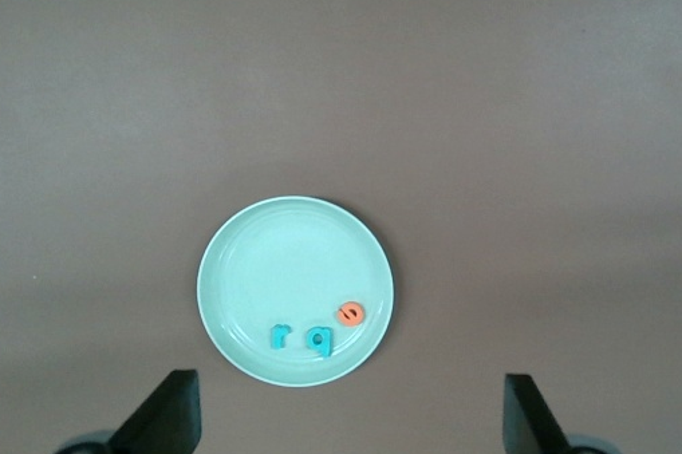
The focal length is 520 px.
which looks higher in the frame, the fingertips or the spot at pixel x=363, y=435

the fingertips

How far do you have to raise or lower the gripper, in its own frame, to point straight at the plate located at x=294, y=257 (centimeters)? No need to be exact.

5 cm down

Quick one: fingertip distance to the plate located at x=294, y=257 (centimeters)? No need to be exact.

about 39 cm

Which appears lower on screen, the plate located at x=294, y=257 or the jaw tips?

the jaw tips

